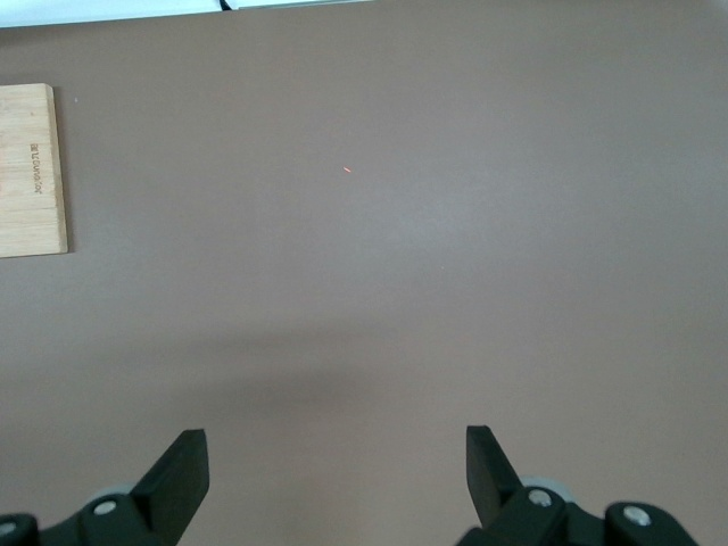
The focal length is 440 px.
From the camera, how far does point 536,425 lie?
0.649m

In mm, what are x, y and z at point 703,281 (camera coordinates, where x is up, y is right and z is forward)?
(-10, 495, 641)

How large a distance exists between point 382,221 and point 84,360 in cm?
49.2

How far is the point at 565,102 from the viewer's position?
0.636 m

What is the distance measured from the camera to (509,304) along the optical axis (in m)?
0.645

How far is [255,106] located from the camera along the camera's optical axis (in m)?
0.641

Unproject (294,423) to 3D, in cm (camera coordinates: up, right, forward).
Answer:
(-22.2, -10.8, 65.4)

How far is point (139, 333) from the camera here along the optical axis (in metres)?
0.652

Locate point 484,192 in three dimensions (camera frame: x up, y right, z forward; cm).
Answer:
(11.9, 17.1, 64.1)

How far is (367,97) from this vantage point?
25.15 inches

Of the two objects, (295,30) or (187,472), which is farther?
(295,30)

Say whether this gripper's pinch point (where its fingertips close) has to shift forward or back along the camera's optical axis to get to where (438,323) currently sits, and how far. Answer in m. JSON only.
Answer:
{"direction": "forward", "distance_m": 0.483}

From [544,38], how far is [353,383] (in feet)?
1.893

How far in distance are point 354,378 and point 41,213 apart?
511 millimetres

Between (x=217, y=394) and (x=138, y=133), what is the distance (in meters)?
0.403

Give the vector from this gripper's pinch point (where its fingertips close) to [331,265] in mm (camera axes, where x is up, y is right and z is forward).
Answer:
(73, -41, 483)

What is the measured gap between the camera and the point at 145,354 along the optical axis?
0.653 m

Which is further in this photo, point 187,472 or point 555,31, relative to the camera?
point 555,31

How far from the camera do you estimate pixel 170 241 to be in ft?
2.125

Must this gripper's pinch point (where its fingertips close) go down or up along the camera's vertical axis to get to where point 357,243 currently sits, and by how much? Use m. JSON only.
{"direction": "up", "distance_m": 0.105}

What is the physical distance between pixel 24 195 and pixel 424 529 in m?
0.763

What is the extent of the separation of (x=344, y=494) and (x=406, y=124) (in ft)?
1.822

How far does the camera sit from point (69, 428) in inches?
25.87

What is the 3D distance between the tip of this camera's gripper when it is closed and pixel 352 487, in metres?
0.556
